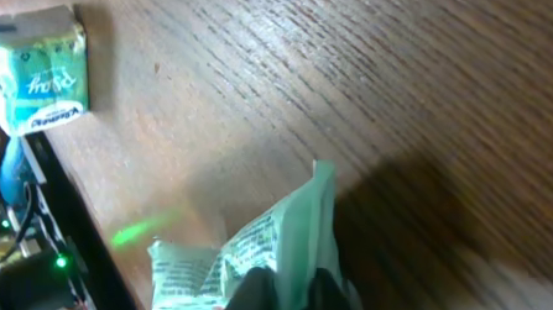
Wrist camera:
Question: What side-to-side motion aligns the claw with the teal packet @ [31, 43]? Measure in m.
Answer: 0.141 m left

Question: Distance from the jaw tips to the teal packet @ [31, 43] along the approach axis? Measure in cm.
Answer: about 14.8 cm

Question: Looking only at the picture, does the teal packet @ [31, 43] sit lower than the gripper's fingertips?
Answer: no

